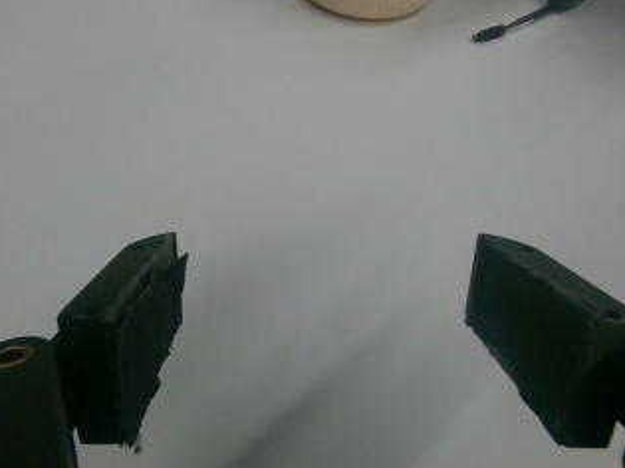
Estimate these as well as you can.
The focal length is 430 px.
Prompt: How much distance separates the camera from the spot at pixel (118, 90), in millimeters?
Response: Approx. 236 mm.

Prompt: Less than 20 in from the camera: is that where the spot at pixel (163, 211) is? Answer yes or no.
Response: Yes.

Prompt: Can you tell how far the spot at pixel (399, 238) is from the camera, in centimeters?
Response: Approx. 19.7 cm.

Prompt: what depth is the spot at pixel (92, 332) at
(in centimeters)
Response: Approx. 6.5 cm.

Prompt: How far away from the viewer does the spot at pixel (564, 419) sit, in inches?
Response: Approx. 3.0 in.

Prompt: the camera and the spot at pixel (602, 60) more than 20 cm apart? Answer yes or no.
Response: Yes.

